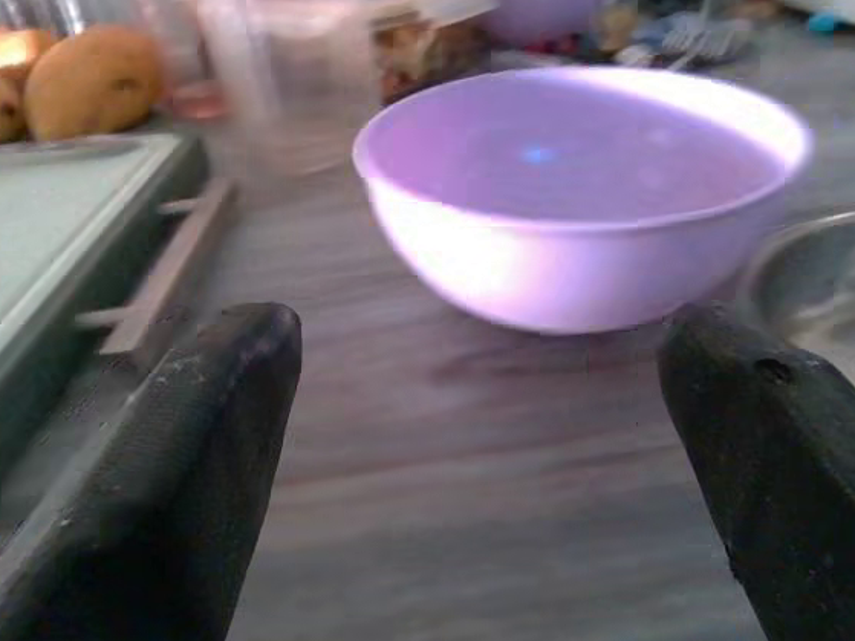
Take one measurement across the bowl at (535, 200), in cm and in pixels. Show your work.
True size: about 11.4 cm
Endpoints: (370, 200), (780, 200)
Size in the image = 780 - 370 = 410 px
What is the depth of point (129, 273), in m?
0.25
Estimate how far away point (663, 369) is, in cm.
9.9
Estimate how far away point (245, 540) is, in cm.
7.6
